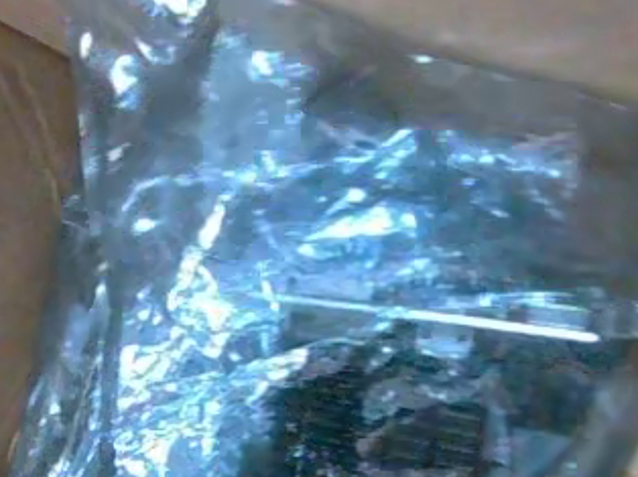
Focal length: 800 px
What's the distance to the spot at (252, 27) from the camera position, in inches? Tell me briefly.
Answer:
The spot at (252, 27) appears at a camera distance of 7.2 inches.
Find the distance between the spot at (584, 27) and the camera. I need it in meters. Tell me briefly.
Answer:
The distance from the camera to the spot at (584, 27) is 0.143 meters.
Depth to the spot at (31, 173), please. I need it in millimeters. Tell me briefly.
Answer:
The distance between the lens and the spot at (31, 173) is 279 millimeters.
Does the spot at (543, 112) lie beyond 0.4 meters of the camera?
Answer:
no
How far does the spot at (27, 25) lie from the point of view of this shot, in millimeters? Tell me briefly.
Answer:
The spot at (27, 25) sits 254 millimeters from the camera.
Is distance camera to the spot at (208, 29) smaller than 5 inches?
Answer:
no
